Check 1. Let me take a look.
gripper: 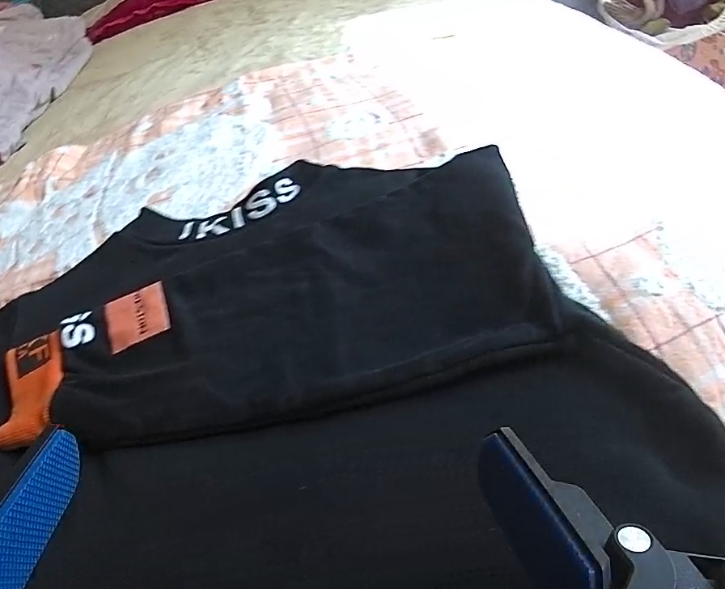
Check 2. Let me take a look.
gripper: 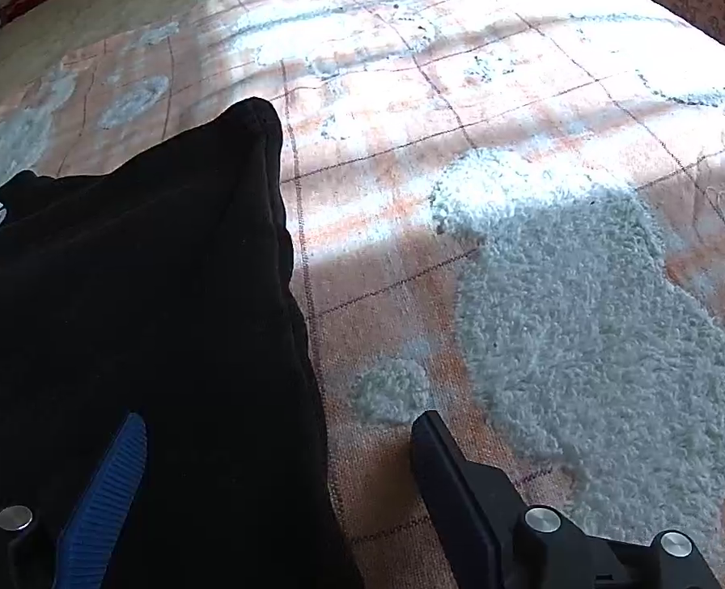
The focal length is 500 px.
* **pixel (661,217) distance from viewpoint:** 6.1 inches
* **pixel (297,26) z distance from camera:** 13.2 inches
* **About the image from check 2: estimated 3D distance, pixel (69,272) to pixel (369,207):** 4.7 inches
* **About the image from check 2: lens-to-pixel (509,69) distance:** 9.3 inches
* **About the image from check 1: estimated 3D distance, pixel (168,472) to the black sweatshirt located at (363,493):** 3.7 inches
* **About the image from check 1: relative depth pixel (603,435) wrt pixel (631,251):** -3.1 inches
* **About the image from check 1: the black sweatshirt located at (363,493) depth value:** 7.5 inches
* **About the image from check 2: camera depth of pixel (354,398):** 5.3 inches
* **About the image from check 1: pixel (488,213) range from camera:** 11.2 inches
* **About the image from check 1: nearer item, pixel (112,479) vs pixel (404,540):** Pixel (404,540)
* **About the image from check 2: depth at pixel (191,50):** 14.1 inches
